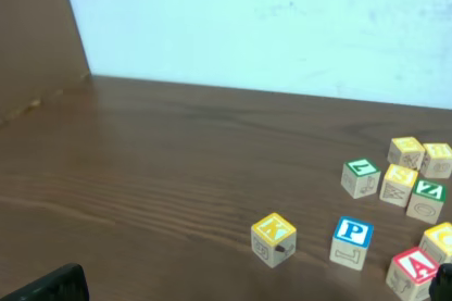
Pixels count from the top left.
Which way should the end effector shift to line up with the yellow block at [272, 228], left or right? The yellow block at [272, 228]? right.
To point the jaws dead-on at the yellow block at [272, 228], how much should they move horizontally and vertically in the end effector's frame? Go 1.4 cm to the right and 12.1 cm down.
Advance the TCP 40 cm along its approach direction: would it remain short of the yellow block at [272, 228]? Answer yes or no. no
